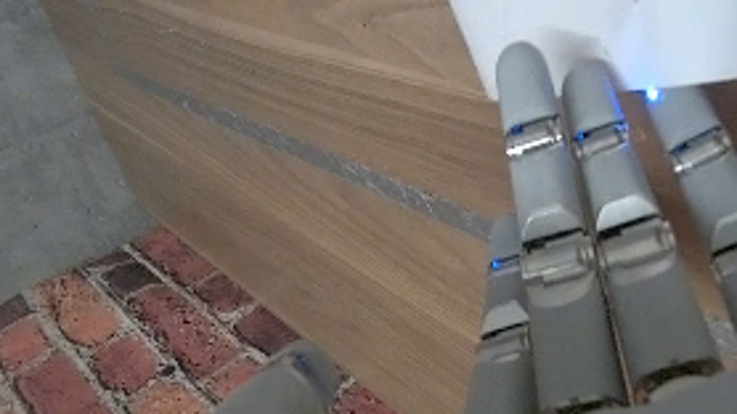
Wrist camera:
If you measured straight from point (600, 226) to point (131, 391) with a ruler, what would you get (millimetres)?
The distance from point (600, 226) to point (131, 391) is 668 millimetres.
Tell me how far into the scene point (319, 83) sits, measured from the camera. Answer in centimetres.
The distance between the lens and point (319, 83) is 40.1 centimetres.
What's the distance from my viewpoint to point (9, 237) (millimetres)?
Along the camera's viewing axis, point (9, 237) is 899 millimetres out.
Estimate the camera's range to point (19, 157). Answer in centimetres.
Relative to the camera, point (19, 157) sits at a depth of 88.8 centimetres.
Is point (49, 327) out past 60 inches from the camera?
no
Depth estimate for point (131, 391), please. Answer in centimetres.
Point (131, 391) appears at a camera distance of 68.6 centimetres.
